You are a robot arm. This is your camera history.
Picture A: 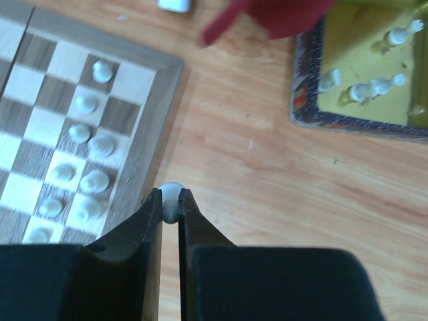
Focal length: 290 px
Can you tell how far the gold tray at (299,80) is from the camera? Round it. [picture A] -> About 28 cm from the camera.
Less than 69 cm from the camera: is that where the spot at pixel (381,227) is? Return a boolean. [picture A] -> True
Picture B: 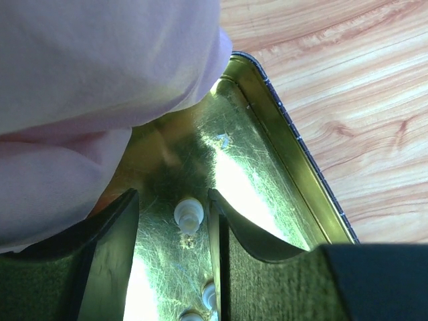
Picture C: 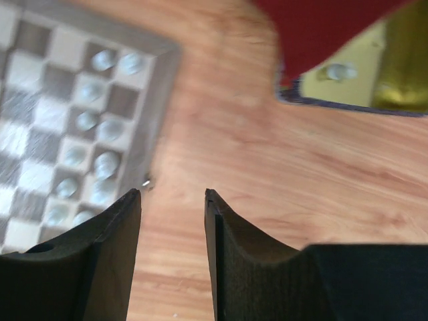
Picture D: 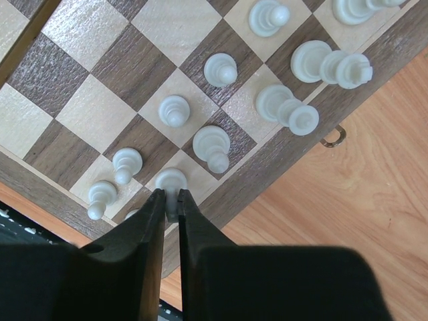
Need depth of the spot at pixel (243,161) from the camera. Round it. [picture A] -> The depth is 29 cm.
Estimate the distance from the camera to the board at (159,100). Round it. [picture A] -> Depth: 26 cm.
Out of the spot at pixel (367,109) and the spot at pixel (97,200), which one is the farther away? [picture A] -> It's the spot at pixel (367,109).
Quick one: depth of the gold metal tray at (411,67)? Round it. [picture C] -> It's about 36 cm away.
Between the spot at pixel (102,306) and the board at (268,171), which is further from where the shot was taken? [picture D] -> The board at (268,171) is more distant.
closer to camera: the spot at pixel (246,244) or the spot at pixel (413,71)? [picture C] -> The spot at pixel (246,244) is nearer.
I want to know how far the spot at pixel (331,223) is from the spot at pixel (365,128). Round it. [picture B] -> Close to 6 cm.
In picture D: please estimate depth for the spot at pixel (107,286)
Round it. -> It's about 5 cm away.
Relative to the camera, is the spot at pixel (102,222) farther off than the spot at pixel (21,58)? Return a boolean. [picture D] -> True
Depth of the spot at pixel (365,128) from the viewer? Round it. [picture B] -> Roughly 19 cm.
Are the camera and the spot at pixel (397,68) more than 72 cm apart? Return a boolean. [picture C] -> False
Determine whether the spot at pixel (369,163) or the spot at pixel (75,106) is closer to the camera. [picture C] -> The spot at pixel (75,106) is in front.
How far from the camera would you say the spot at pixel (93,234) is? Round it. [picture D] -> About 17 cm from the camera.
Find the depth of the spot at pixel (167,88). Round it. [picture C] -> Its depth is about 28 cm.
